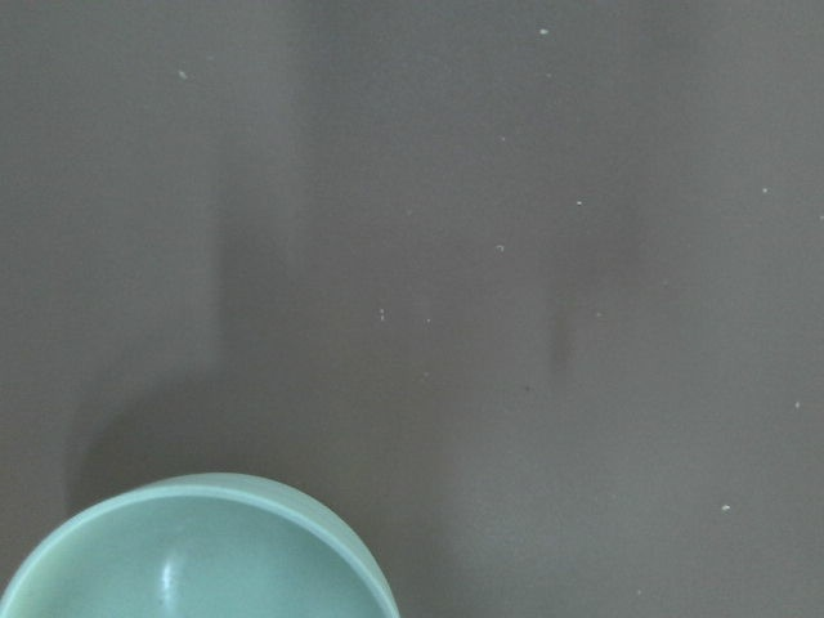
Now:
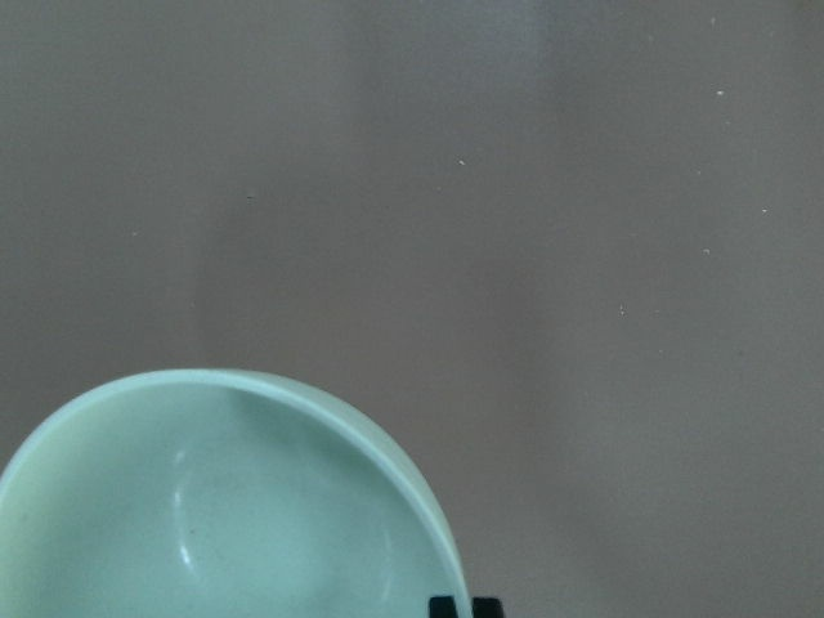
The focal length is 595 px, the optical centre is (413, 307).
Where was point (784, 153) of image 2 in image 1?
[613, 129]
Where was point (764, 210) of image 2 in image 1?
[578, 202]
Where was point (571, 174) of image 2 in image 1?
[331, 115]
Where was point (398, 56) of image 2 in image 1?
out of view
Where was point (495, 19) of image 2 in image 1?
out of view
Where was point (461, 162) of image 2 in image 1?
[178, 74]
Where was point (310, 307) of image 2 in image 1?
out of view
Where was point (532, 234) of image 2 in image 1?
[270, 195]
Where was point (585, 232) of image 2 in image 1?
[343, 201]
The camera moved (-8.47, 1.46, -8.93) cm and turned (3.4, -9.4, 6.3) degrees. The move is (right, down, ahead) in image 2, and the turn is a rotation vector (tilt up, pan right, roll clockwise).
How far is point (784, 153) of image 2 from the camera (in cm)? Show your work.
Match in image 1: (613, 129)
Lens distortion: small
Without the rotation = (613, 129) rotated by (-3.4, 9.4, -6.3) degrees = (703, 129)
Shift in x = 703 - 784 = -81 px
Pixels from centre = 703 - 413 = 290 px
Depth = (focal length · move right - pixels from centre · move ahead) / shift = (595 · (-8.47) - 290 · (-8.93)) / (-81) = (-5039.65 - (-2589.7)) / (-81) = -2449.95 / (-81) = 30.2 cm
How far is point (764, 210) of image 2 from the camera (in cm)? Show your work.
Match in image 1: (578, 202)
Lens distortion: small
Without the rotation = (578, 202) rotated by (-3.4, 9.4, -6.3) degrees = (675, 209)
Shift in x = 675 - 764 = -89 px
Pixels from centre = 675 - 413 = 262 px
Depth = (focal length · move right - pixels from centre · move ahead) / shift = (595 · (-8.47) - 262 · (-8.93)) / (-89) = (-5039.65 - (-2339.66)) / (-89) = -2699.99 / (-89) = 30.3 cm
